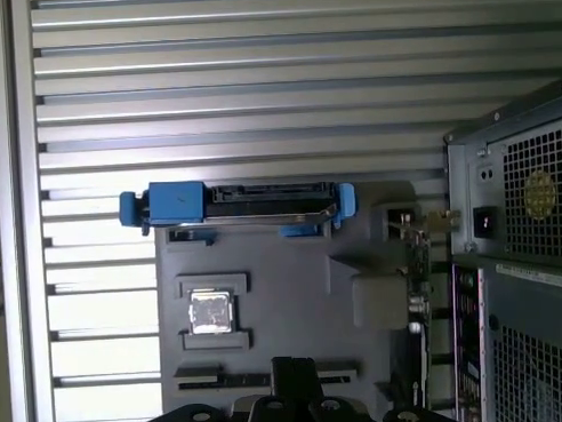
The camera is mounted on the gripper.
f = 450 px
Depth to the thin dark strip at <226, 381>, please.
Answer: About 35.7 centimeters from the camera.
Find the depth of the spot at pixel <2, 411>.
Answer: Roughly 108.3 centimeters from the viewpoint.
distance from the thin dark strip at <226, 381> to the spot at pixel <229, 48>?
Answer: approx 27.5 centimeters
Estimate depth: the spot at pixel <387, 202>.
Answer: 38.0 centimeters.
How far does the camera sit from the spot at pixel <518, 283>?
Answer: Its depth is about 28.3 centimeters.
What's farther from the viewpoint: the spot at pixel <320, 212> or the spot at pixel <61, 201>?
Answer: The spot at pixel <61, 201> is more distant.
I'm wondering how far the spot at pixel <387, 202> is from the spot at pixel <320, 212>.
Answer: They're about 16.9 centimeters apart.
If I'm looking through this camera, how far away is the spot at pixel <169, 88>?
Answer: That's 37.9 centimeters.
